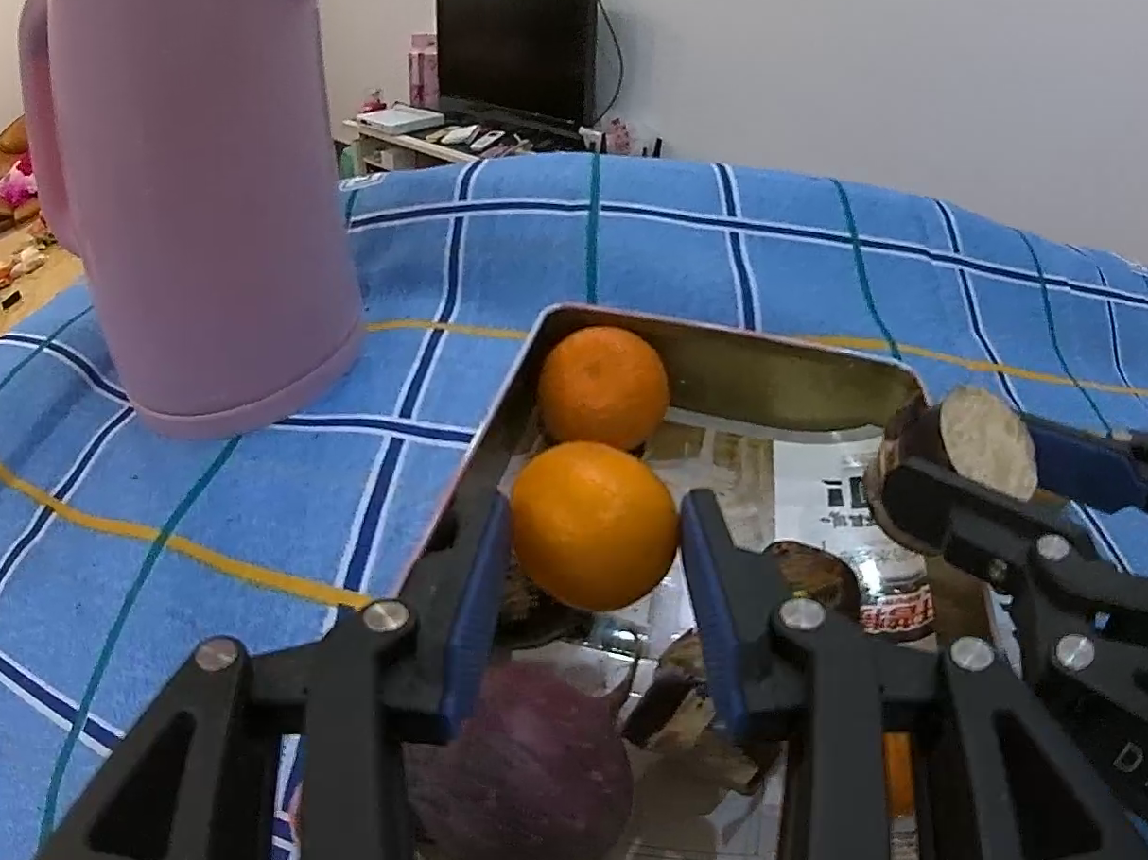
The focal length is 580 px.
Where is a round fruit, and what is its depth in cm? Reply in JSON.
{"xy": [592, 517], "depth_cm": 11.3}
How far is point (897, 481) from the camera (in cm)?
11.9
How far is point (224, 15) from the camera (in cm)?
14.2
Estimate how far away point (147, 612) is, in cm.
13.4
